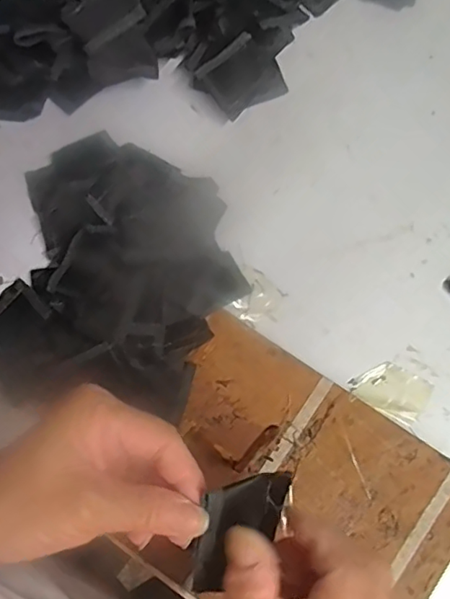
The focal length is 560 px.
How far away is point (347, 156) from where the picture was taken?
47.6 centimetres

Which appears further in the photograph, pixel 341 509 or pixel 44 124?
pixel 44 124

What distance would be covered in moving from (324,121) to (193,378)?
0.788ft

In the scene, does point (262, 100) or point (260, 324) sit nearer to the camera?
point (260, 324)

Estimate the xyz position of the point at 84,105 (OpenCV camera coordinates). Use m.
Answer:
(-0.118, -0.160, 0.481)

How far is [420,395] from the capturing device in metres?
0.420

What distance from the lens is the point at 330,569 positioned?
208mm

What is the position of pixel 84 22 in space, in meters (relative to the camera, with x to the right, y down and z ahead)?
(-0.108, -0.209, 0.447)

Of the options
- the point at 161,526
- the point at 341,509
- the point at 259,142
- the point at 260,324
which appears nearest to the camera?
the point at 161,526

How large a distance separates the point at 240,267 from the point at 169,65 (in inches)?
7.56

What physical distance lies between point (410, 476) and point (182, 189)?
27.2 centimetres

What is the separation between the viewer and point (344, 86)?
49.4cm

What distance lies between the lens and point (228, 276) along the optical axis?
1.405 ft

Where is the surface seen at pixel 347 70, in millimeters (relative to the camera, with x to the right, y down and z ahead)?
(101, -190, 499)

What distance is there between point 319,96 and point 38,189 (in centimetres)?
24.3

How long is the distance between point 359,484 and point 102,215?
0.273 metres

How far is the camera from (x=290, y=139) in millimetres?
477

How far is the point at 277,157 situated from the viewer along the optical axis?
472 millimetres

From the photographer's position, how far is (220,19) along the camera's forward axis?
47.4 cm

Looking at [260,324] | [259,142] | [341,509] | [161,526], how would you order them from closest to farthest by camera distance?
[161,526] < [341,509] < [260,324] < [259,142]

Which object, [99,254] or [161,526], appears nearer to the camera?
[161,526]

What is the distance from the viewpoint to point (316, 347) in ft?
1.400
